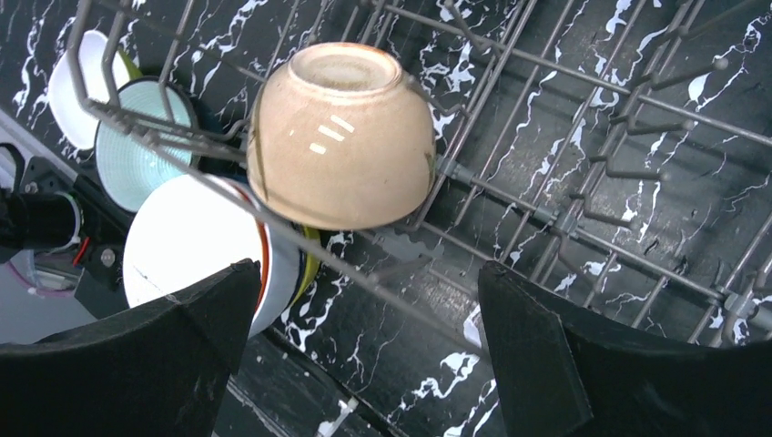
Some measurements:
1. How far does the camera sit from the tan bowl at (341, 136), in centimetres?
19.1 cm
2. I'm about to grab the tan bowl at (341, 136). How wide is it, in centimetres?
9.7 cm
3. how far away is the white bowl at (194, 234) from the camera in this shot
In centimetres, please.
26.2 cm
